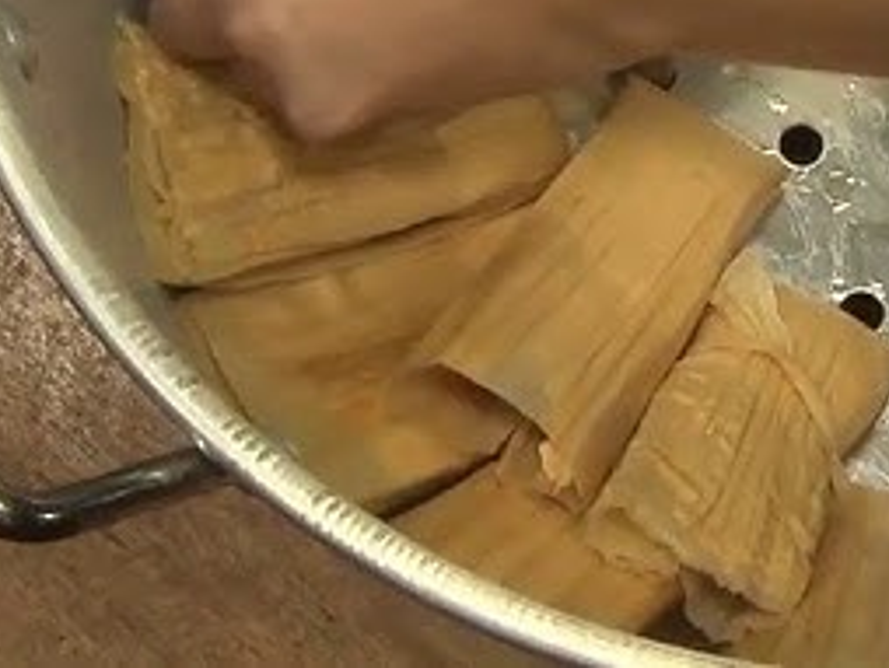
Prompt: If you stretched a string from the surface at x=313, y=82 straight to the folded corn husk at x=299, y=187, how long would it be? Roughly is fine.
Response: approximately 6 cm

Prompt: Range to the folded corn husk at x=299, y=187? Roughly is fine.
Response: approximately 107 cm

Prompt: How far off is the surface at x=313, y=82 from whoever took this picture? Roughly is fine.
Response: approximately 102 cm

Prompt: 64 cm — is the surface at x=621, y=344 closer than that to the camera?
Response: no

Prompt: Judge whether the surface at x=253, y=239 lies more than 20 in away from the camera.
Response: yes

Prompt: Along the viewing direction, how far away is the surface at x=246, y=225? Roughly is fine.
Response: approximately 105 cm

